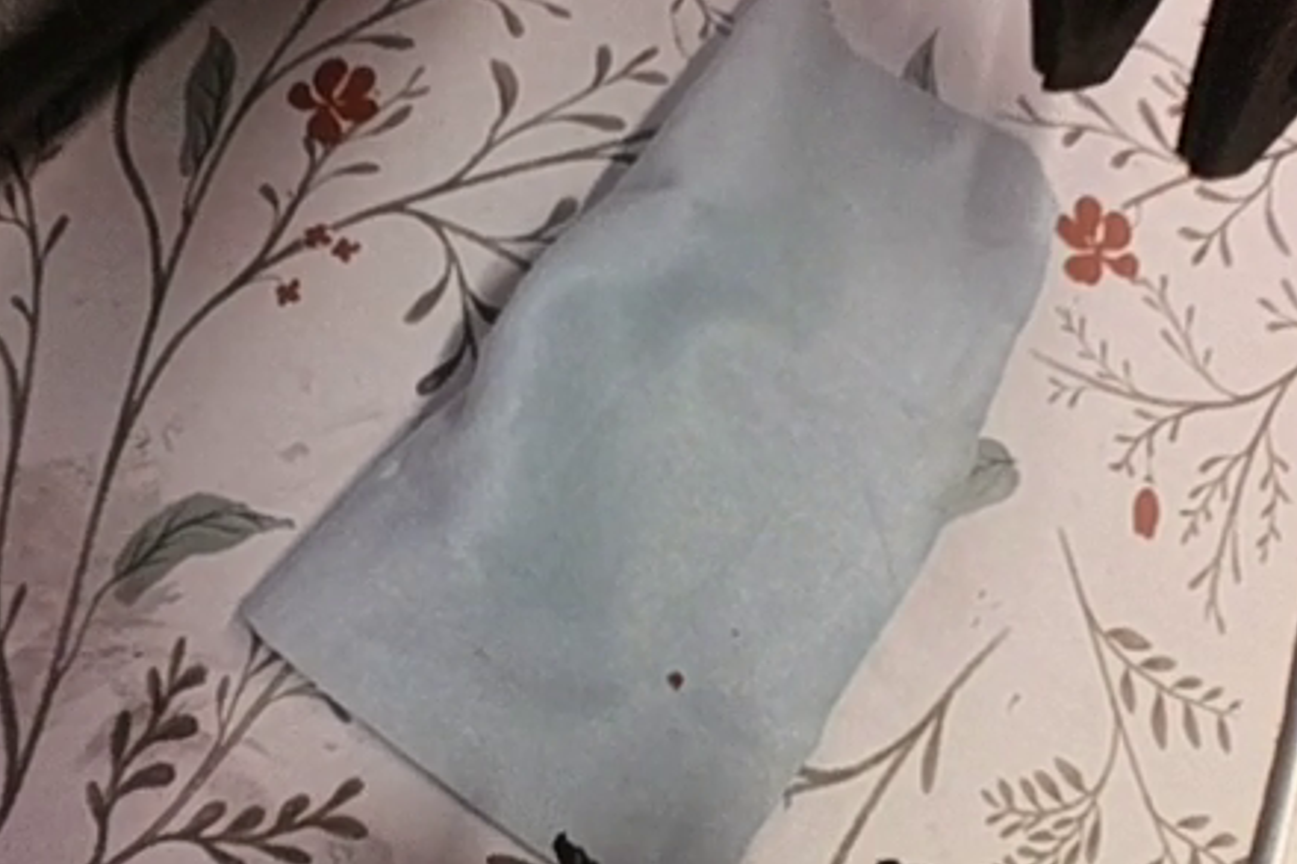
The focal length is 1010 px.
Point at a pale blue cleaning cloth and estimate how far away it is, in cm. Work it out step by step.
Pixel: (605, 591)
Endpoints: (518, 295), (900, 596)
Size in pixels = √((900 − 518)² + (596 − 295)²) = 486 px
Real size ≈ 7.0 cm
Depth = focal length × real size / size in pixels = 1010 × 7.0 / 486 = 14.5 cm
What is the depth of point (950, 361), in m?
0.15
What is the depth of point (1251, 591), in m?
0.16
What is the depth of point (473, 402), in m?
0.14
